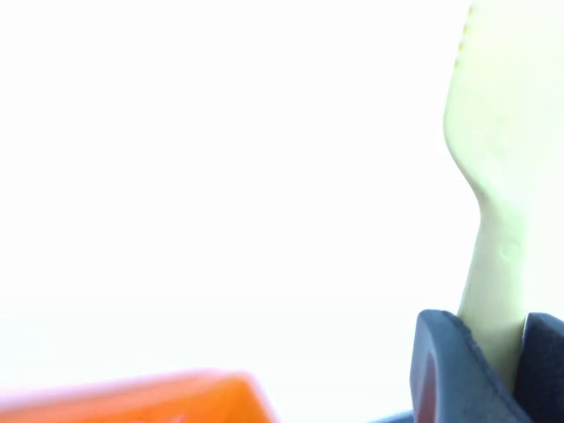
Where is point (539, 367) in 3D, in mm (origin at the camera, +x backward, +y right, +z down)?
(-103, 50, 28)

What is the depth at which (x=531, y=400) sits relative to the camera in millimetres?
106

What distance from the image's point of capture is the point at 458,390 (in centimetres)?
8.1

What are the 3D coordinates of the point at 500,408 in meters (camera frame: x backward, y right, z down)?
(-0.076, 0.032, 0.027)

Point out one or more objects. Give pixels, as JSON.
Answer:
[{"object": "pale yellow knife", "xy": [497, 177]}]

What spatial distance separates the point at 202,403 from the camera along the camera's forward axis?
0.36m

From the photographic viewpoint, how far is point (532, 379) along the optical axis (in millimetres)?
106

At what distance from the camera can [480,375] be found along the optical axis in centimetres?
8.5

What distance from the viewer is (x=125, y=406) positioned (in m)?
0.33

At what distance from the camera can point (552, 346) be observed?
0.10 m

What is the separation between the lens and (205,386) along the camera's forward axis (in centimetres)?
36.6
